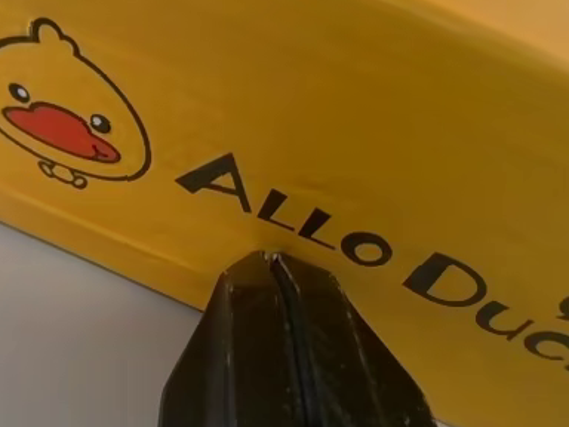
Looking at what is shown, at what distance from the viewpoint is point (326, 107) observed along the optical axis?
0.216ft

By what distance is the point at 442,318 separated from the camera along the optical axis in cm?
9.3

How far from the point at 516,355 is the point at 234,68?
0.207 feet

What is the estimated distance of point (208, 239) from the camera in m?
0.093

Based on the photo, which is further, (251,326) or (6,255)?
(6,255)

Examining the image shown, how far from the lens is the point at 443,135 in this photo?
0.213 feet

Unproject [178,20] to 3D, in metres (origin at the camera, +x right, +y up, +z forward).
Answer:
(-0.011, 0.021, 0.062)

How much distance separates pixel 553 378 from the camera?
0.312 ft

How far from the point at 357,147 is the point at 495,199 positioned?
0.055 ft

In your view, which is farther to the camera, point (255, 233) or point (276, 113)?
point (255, 233)

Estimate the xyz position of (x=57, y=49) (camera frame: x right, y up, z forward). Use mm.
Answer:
(-28, 20, 70)

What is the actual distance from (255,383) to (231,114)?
0.031 meters

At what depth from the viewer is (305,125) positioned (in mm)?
69

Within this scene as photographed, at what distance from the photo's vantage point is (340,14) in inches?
2.30

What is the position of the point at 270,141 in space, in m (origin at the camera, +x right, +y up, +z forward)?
(-0.002, 0.009, 0.072)

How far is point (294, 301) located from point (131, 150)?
0.101ft

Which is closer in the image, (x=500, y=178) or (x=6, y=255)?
(x=500, y=178)

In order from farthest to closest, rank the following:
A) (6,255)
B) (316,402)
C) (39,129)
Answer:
(6,255) → (39,129) → (316,402)

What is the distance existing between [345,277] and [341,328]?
0.069ft

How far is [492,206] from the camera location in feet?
0.232

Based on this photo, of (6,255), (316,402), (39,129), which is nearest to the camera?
(316,402)

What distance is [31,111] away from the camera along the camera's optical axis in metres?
0.080

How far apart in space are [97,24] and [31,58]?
12 millimetres
